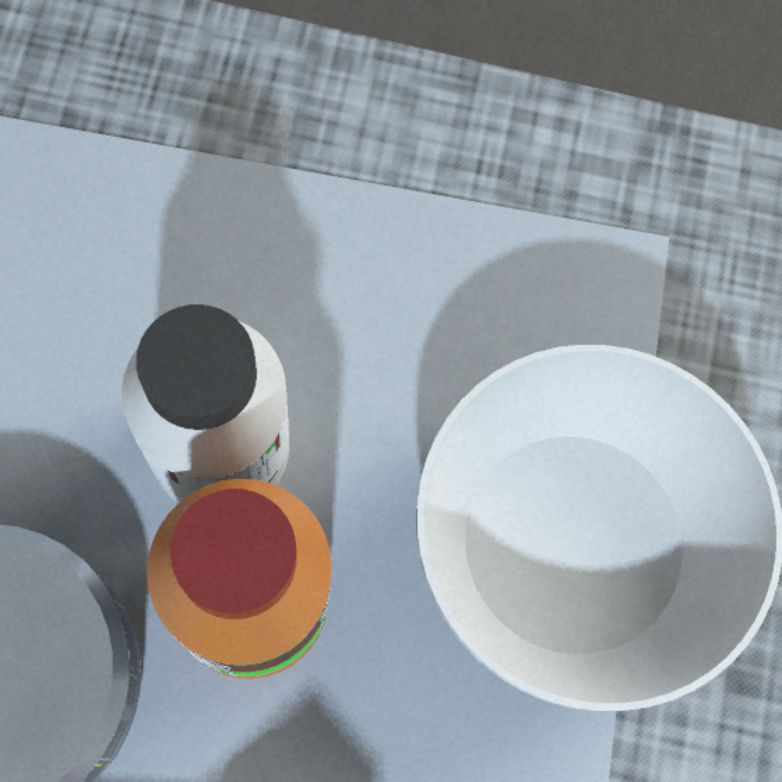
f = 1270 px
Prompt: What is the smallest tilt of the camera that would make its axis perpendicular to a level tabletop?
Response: about 17 degrees

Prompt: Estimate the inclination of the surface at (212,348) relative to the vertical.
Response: about 90 degrees

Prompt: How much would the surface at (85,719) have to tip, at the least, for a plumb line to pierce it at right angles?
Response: about 0 degrees

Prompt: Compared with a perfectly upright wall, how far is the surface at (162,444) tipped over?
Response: about 28 degrees

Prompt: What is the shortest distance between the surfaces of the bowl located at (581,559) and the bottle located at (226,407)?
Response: about 42 mm

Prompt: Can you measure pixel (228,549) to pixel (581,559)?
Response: about 141 mm

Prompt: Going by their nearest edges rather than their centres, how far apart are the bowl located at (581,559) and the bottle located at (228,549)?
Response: about 26 mm

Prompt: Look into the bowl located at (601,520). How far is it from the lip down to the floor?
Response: about 39 mm

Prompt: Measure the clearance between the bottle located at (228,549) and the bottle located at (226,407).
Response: about 4 mm

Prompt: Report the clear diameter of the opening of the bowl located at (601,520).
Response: about 103 mm

